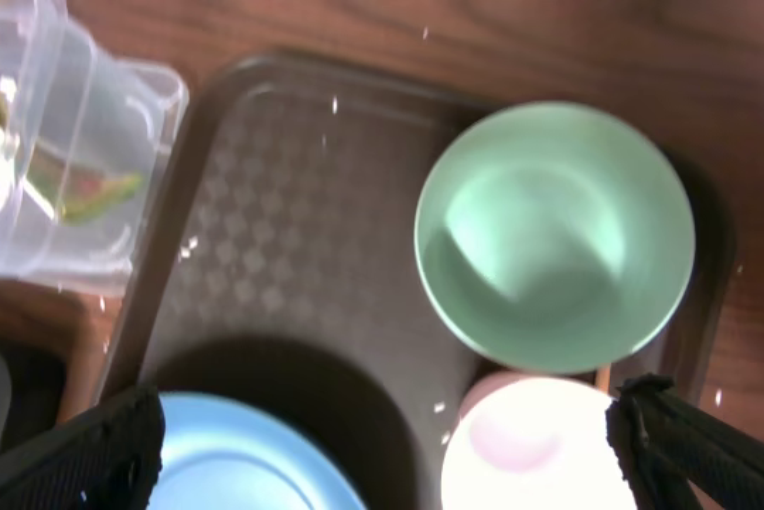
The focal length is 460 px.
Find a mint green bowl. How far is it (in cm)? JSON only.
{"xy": [555, 227], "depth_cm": 24.9}
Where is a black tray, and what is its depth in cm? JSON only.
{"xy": [280, 319], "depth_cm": 26.4}
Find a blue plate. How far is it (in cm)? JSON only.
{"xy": [244, 465], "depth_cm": 25.7}
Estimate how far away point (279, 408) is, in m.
0.259
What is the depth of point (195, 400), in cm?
21.7
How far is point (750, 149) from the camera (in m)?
0.245
